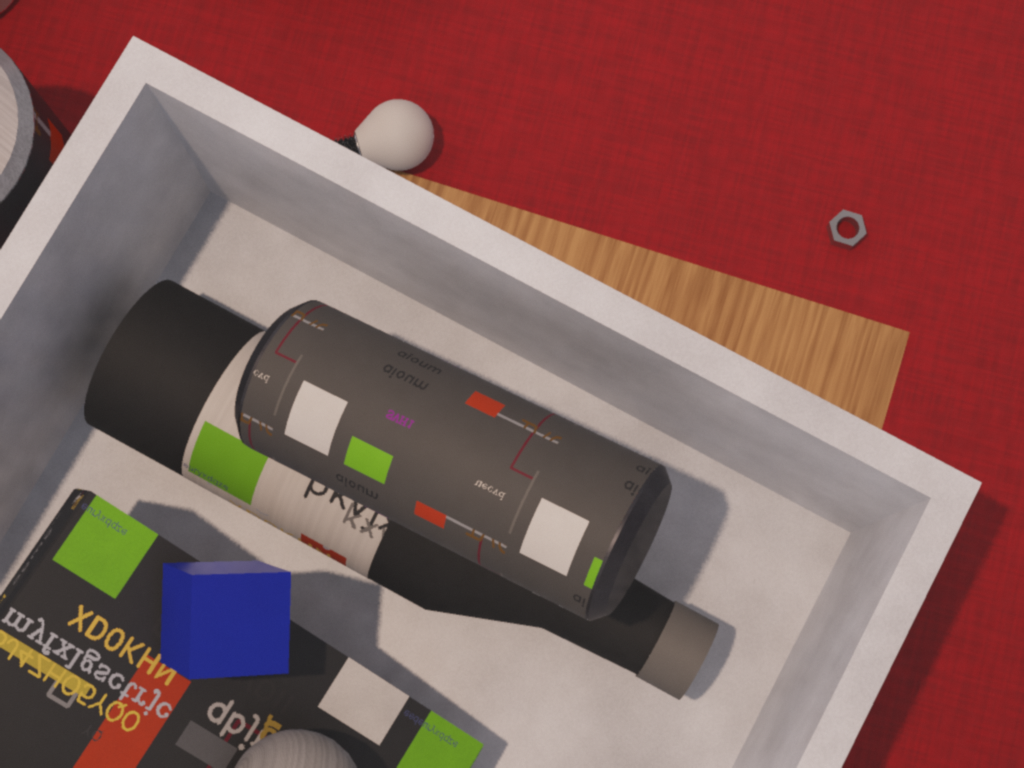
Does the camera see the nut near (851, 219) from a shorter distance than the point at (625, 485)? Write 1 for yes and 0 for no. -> 0
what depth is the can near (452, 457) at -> Roughly 49.3cm.
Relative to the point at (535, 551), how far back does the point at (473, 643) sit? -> Roughly 11.6cm.
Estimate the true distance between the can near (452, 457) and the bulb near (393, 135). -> Roughly 16.9cm.
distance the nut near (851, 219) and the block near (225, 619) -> Roughly 29.0cm.
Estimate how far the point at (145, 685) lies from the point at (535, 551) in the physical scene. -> Roughly 13.6cm.
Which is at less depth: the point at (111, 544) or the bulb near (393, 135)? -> The point at (111, 544).
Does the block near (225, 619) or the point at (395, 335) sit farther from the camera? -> The point at (395, 335).
